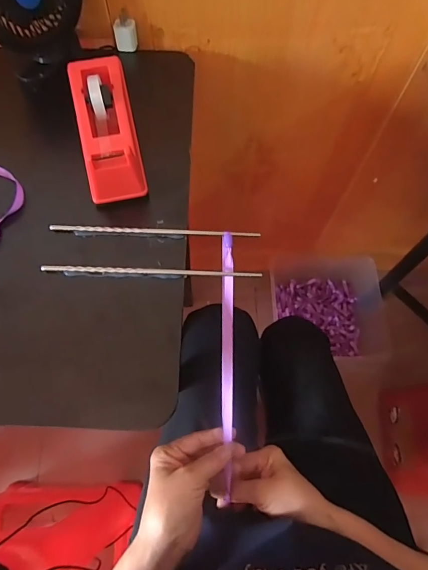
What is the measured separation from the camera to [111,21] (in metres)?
0.52

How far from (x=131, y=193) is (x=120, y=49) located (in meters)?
0.26

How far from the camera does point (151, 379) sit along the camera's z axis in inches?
13.47

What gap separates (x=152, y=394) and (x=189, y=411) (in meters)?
0.18

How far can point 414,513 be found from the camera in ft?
3.04

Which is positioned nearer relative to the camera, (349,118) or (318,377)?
(318,377)

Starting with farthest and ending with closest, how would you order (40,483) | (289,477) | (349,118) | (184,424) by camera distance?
(40,483) → (349,118) → (184,424) → (289,477)

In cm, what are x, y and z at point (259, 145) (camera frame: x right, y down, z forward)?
(8.7, -27.0, 74.3)

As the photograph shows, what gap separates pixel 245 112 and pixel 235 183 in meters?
0.17

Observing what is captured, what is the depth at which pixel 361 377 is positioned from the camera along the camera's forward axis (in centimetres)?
110.2

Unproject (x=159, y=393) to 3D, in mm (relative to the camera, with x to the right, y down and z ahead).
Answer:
(-49, 99, 338)

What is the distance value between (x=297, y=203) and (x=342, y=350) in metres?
0.48

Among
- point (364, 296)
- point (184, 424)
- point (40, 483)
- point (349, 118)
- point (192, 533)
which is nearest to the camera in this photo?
point (192, 533)

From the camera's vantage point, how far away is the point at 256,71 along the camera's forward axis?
0.61m

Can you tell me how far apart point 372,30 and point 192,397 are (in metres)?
0.57

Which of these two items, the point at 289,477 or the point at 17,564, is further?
the point at 17,564

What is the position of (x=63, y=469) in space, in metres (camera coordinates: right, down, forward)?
(-0.408, 0.501, 0.999)

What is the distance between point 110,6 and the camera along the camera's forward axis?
509mm

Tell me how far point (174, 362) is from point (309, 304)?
0.86 meters

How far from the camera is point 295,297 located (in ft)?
3.80

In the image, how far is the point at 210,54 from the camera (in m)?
0.58

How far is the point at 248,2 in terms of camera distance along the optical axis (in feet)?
1.70

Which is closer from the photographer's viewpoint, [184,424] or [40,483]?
[184,424]
